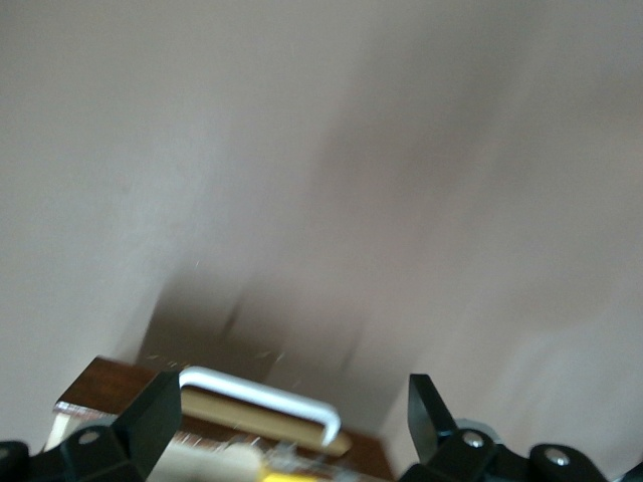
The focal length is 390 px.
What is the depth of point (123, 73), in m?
0.419
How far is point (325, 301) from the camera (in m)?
0.514
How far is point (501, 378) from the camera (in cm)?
58.1
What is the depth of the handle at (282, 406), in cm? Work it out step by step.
True span ≈ 16.1 cm
Opposite edges: (186, 368), (339, 430)
Span in the image = √((339 − 186)² + (430 − 368)²) = 165 px
Depth = focal length × true span ÷ span in the image = 390 × 16.1 ÷ 165 = 38.1 cm
